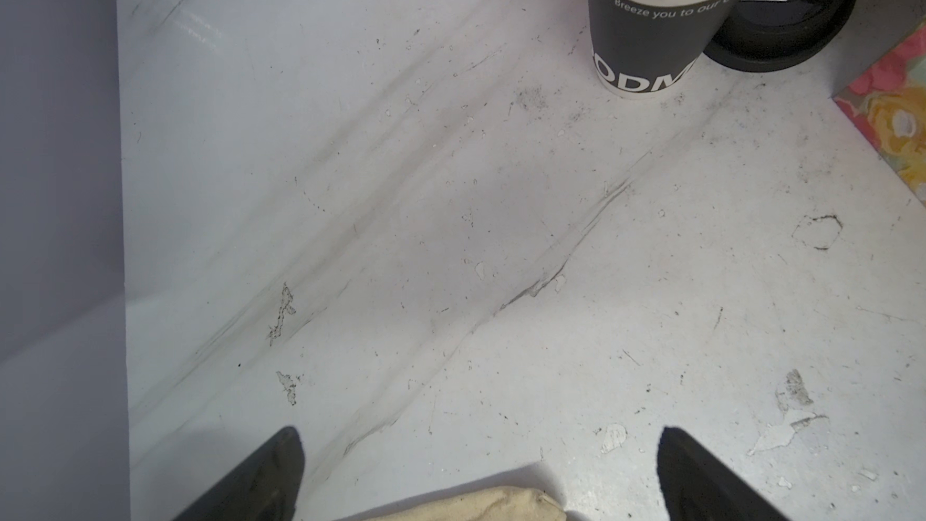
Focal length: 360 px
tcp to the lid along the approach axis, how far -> 18.2 centimetres
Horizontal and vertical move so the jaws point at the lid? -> right by 18.6 centimetres, then up by 11.2 centimetres
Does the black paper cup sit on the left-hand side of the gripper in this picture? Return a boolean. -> false
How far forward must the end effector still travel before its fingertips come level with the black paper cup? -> 11.9 centimetres
